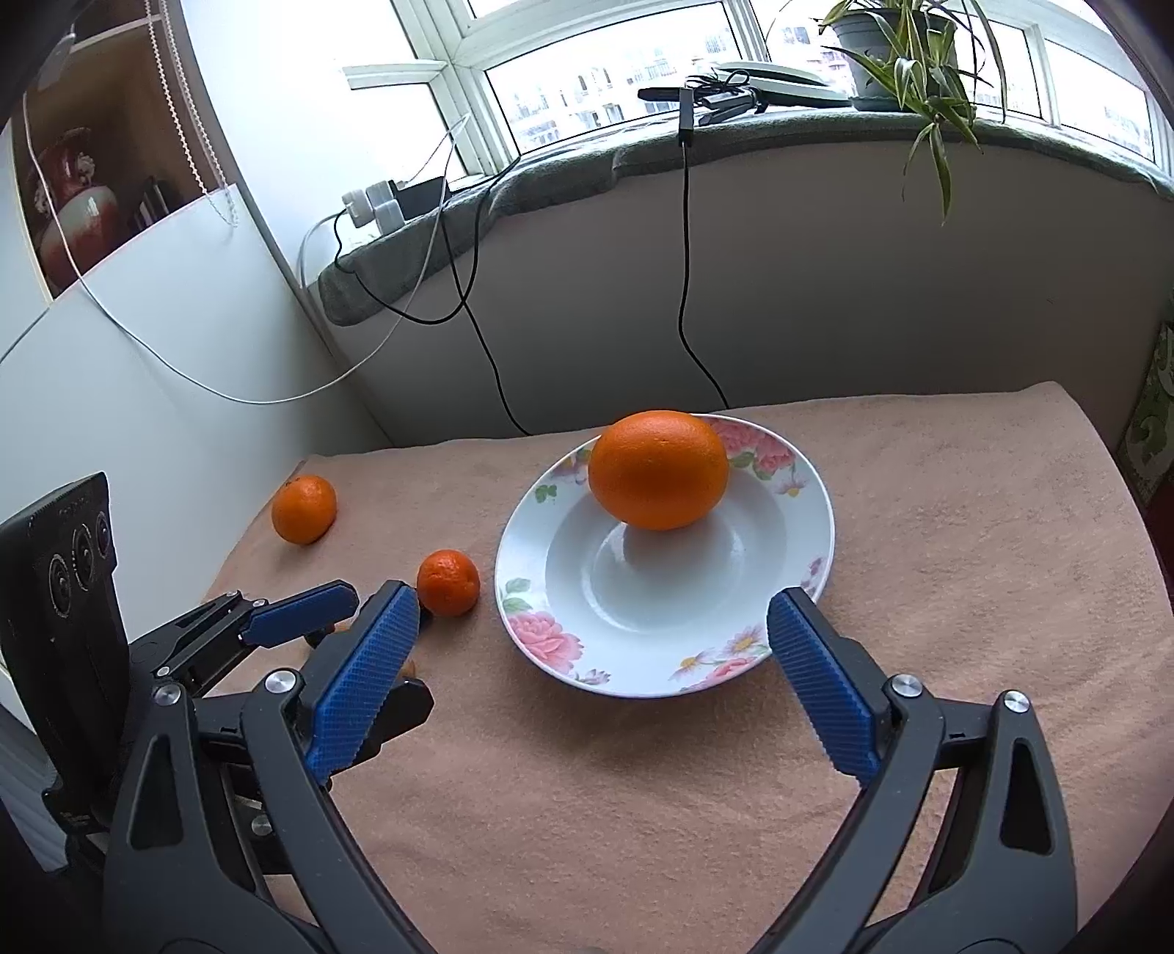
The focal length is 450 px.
How much is the distance from the white flowered plate at (558, 632) to the large orange at (659, 468)? Reply in plain English. Straight line: 3.7 in.
To pick up the large orange at (659, 468), how wide is it across? Reply in plain English. About 3.0 in, judging by the image.
Estimate how far from the lens the white flowered plate at (558, 632) is. Reply in plain English. Roughly 8.4 in.
Report the depth value at the large orange at (659, 468). Reply in plain English. The camera is 8.7 in from the large orange at (659, 468).
